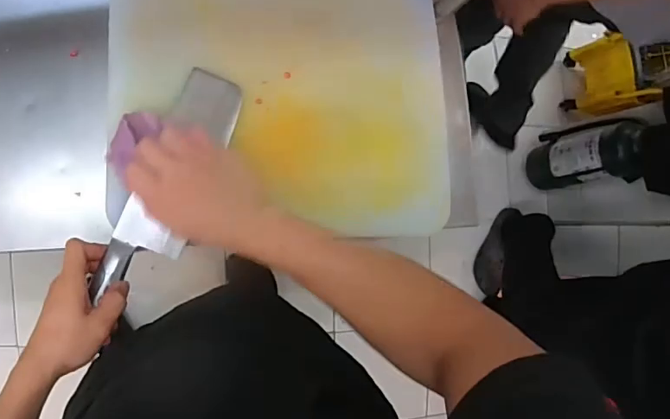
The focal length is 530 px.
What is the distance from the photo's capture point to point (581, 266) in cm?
126.5

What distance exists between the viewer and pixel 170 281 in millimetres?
1306

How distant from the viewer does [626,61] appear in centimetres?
147.7

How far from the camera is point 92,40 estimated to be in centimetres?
55.2

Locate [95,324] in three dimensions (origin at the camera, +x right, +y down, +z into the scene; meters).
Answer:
(-0.222, 0.109, 0.455)

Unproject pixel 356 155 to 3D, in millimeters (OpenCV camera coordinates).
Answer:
(25, -60, 602)

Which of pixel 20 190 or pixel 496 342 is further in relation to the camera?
pixel 20 190

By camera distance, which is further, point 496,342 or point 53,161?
point 53,161

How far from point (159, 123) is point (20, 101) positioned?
0.598 feet

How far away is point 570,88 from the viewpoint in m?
1.741

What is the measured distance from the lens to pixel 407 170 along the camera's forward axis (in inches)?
24.28

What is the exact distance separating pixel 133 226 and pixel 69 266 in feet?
0.278

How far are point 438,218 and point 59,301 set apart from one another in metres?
0.426

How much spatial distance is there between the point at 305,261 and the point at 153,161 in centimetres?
16.9

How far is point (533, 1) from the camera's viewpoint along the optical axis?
33.12 inches

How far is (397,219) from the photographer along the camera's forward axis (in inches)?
24.02

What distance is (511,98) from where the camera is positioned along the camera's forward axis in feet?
4.512

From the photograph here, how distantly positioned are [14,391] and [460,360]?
1.248ft

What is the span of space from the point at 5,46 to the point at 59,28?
7.1 centimetres

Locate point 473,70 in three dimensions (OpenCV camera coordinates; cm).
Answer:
(45.5, -43.6, 162.2)
